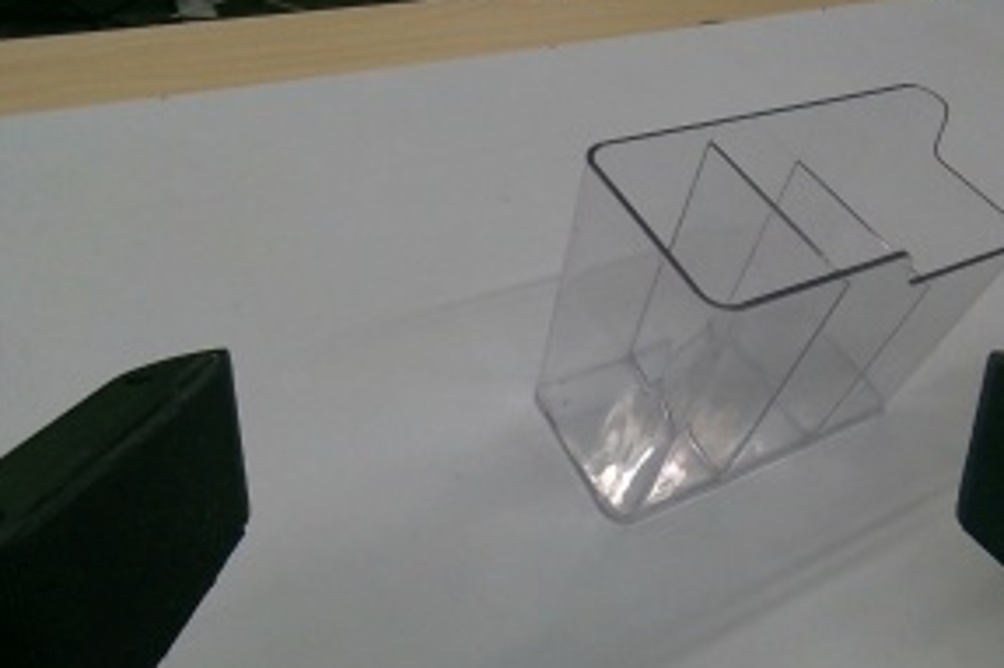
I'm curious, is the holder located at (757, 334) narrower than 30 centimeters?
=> Yes.
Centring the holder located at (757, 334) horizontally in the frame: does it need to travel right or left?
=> Left.
